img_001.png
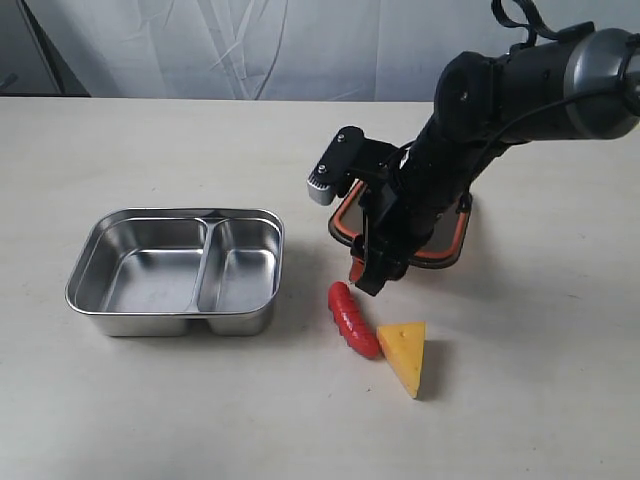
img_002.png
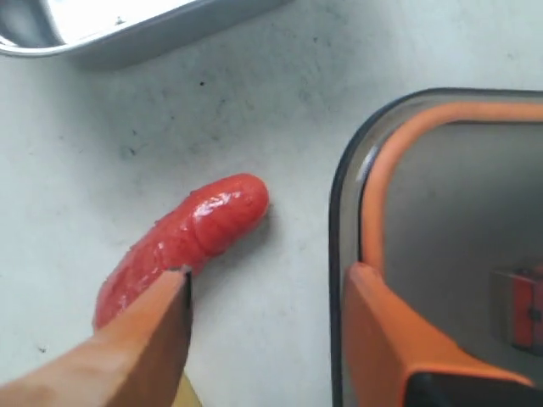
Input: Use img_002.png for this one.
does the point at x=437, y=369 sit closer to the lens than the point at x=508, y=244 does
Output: yes
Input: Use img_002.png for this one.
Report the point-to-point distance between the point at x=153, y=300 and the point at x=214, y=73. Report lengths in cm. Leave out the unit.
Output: 12
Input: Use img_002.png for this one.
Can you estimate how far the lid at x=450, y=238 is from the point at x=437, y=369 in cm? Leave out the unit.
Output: 13
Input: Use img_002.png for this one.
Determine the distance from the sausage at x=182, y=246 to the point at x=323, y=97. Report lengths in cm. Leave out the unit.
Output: 9
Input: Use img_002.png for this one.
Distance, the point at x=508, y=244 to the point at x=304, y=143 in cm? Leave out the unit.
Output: 10
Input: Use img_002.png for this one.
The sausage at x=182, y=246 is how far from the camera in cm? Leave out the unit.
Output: 16
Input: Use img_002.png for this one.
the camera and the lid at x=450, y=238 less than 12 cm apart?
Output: no
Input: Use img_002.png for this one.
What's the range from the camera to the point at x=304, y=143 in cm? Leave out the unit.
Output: 19
